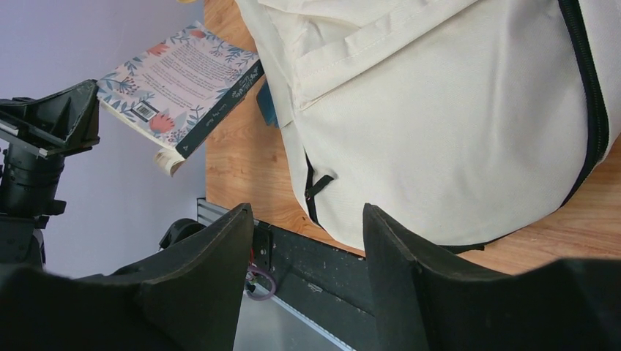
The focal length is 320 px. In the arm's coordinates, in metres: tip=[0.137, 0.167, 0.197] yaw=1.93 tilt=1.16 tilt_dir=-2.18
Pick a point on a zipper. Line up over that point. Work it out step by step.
Zipper: pixel (589, 80)
Where the gripper would land: (441, 195)
Gap right in the picture ≈ 0.078 m
Gap up in the picture ≈ 0.067 m
Picture right, in the arm's axes = (cos(yaw), sin(yaw)) = (cos(1.93), sin(1.93)) = (-0.352, 0.936)
Picture up, in the arm's axes = (-sin(yaw), cos(yaw)) = (-0.936, -0.352)
Move = gap right × picture right + gap up × picture up = 0.078 × (-0.352, 0.936) + 0.067 × (-0.936, -0.352) = (-0.090, 0.049) m
New position = tip + move = (0.137, 0.167) + (-0.090, 0.049) = (0.047, 0.216) m
Distance to move = √((-0.090)² + 0.049²) = 0.102 m
Lined up to begin with (within 0.02 m)? 0.102 ≥ 0.02, so no
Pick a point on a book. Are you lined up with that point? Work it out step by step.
Book: pixel (175, 89)
Where the gripper would land: (441, 195)
Gap right in the picture ≈ -0.312 m
Gap up in the picture ≈ 0.124 m
Picture right, in the arm's axes = (cos(yaw), sin(yaw)) = (cos(1.93), sin(1.93)) = (-0.352, 0.936)
Picture up, in the arm's axes = (-sin(yaw), cos(yaw)) = (-0.936, -0.352)
Move = gap right × picture right + gap up × picture up = -0.312 × (-0.352, 0.936) + 0.124 × (-0.936, -0.352) = (-0.006, -0.336) m
New position = tip + move = (0.137, 0.167) + (-0.006, -0.336) = (0.131, -0.169) m
Distance to move = √((-0.006)² + (-0.336)²) = 0.336 m
Lined up (within 0.02 m)? 0.336 ≥ 0.02, so no
